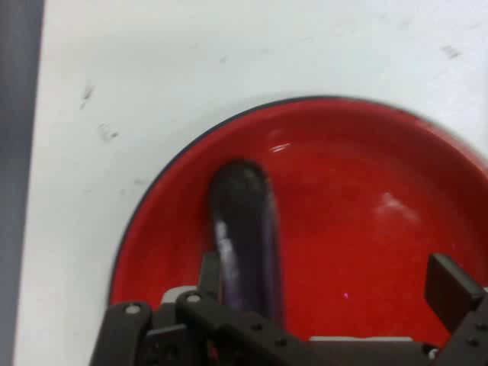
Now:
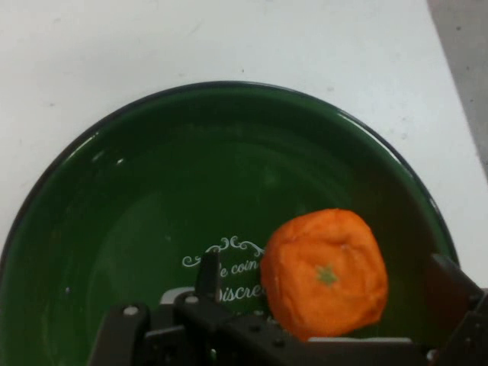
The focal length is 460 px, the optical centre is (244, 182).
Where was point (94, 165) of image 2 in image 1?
out of view
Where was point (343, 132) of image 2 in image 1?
out of view
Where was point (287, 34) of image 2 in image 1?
out of view
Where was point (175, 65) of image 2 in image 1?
out of view
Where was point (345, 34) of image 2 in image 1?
out of view
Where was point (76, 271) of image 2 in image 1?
out of view
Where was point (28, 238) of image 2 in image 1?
out of view
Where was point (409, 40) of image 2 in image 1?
out of view
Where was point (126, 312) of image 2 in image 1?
on the gripper
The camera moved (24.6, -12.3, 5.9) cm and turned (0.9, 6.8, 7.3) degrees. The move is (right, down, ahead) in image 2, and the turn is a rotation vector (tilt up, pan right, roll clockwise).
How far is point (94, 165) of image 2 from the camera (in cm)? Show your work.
In image 1: out of view, so can't triangulate
Depth ~ 24.3 cm
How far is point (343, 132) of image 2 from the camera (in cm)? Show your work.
In image 1: out of view, so can't triangulate
Depth ~ 24.6 cm
